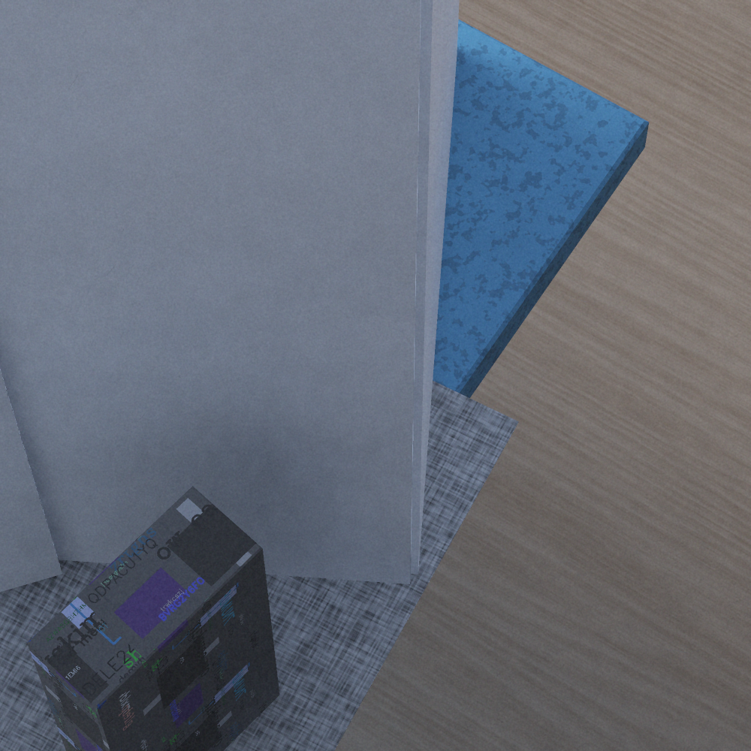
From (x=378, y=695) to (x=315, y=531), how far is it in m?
0.693

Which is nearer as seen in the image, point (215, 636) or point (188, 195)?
point (188, 195)

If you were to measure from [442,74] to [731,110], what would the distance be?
1.067m

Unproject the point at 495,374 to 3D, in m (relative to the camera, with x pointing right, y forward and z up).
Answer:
(0.089, 1.980, 0.001)

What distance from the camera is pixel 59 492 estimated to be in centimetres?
118.0

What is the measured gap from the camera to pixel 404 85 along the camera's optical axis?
0.851 meters

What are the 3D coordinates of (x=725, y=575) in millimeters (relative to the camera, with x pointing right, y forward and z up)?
(251, 1910, -143)

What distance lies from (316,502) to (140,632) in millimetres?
145

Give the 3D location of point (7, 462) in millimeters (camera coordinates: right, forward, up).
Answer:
(-155, 1125, -37)

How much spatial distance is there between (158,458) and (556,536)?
82.2 cm

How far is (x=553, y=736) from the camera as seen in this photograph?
1.859m

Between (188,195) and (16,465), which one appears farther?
(16,465)

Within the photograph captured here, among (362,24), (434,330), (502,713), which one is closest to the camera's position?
(362,24)

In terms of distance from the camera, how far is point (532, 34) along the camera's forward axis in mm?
2108

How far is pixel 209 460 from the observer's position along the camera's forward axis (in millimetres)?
1135

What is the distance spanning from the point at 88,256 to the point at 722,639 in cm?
100.6

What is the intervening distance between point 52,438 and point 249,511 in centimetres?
10.4

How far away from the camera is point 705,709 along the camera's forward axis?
186.7cm

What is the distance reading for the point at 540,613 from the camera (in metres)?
1.899

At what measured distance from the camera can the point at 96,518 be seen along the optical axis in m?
1.204

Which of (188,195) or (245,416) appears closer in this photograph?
(188,195)

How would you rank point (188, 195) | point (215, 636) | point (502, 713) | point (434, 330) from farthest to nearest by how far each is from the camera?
point (502, 713)
point (434, 330)
point (215, 636)
point (188, 195)

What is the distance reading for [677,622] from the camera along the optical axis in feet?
6.217
